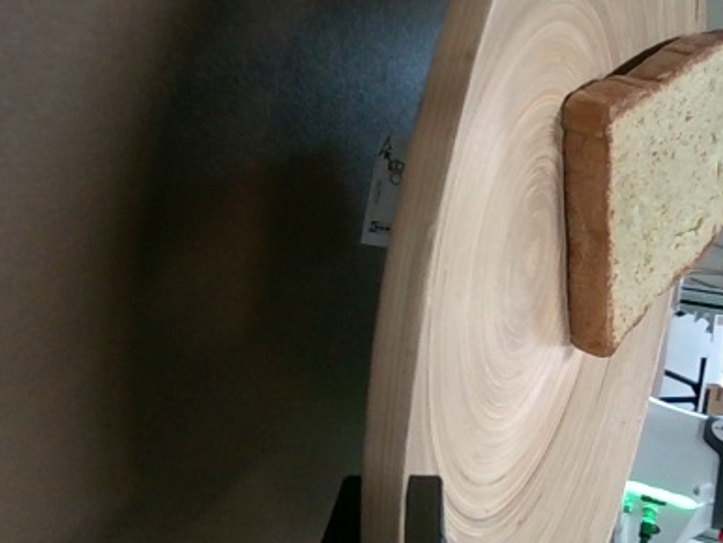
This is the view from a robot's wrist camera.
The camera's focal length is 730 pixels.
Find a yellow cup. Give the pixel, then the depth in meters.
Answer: There isn't a yellow cup in this view.
